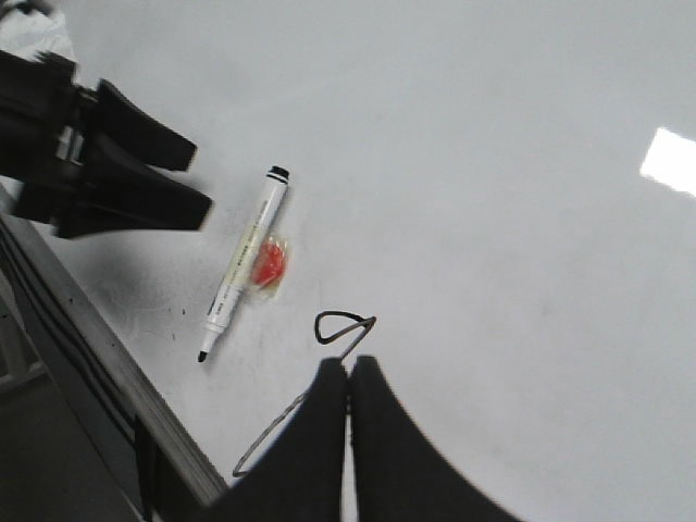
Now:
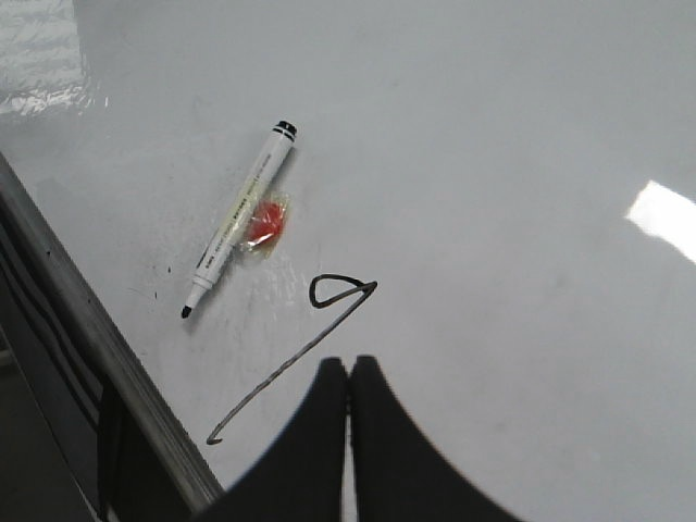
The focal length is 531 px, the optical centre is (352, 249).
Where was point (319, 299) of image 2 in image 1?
[323, 335]
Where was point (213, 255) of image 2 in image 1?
[222, 301]
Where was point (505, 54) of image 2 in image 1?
[481, 87]
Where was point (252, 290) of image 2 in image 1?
[262, 329]
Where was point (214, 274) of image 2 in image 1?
[225, 319]
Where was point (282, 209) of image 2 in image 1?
[282, 252]
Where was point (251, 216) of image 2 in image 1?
[254, 261]
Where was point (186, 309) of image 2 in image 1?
[202, 354]
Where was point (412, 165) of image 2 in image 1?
[401, 201]
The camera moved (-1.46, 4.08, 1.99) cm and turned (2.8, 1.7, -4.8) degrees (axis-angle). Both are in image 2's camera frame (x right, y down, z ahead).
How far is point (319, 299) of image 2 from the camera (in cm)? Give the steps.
Same point in image 1: (323, 335)
Lens distortion: small
With the camera's turn undone = (323, 335) rotated by (-2.8, -1.7, 4.8) degrees = (299, 359)
Shift in y = 359 - 299 = 60 px
Pixels from centre = 359 - 249 = 110 px
Depth = (focal length × move down - pixels from centre × move ahead) / shift = (531 × 4.08 - 110 × 1.99) / 60 = (2166.48 - 218.9) / 60 = 1947.58 / 60 = 32.5 cm
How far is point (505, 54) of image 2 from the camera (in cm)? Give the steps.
Same point in image 1: (481, 87)
Lens distortion: small
With the camera's turn undone = (481, 87) rotated by (-2.8, -1.7, 4.8) degrees = (475, 126)
Shift in y = 126 - 54 = 72 px
Pixels from centre = 126 - 249 = -123 px
Depth = (focal length × move down - pixels from centre × move ahead) / shift = (531 × 4.08 - (-123) × 1.99) / 72 = (2166.48 - (-244.77)) / 72 = 2411.25 / 72 = 33.5 cm
